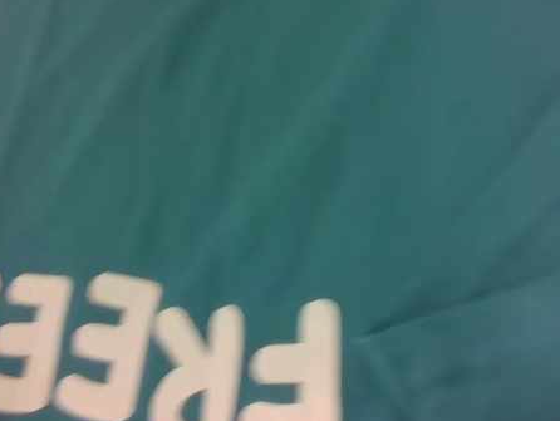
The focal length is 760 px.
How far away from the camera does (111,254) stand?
302 millimetres

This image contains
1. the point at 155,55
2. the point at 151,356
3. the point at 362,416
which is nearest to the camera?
the point at 362,416

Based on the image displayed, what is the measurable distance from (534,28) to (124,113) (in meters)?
0.17

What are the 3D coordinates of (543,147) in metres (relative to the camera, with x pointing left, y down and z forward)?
(-0.085, -0.020, 0.248)

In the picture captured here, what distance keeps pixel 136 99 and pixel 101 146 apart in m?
0.03

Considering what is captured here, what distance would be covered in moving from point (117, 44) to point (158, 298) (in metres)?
0.12

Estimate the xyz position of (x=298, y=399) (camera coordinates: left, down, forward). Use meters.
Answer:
(-0.006, 0.061, 0.251)

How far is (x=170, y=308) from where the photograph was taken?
28.3cm

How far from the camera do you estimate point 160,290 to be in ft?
0.94

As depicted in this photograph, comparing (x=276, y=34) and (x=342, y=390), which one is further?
(x=276, y=34)

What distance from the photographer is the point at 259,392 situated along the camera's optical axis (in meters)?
0.26

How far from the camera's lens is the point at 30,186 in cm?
33.2

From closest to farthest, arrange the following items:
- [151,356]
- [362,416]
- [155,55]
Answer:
1. [362,416]
2. [151,356]
3. [155,55]

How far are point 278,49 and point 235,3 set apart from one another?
3.5 cm

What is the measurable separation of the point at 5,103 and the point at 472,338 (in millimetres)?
241

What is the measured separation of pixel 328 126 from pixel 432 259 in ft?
0.22

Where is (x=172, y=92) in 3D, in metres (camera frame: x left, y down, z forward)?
(0.045, -0.050, 0.320)

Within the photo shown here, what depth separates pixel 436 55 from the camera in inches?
10.83

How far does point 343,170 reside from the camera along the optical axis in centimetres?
27.4

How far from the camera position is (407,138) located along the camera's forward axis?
26.8cm

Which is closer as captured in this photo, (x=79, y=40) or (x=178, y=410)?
(x=178, y=410)

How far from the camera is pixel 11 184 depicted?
337mm
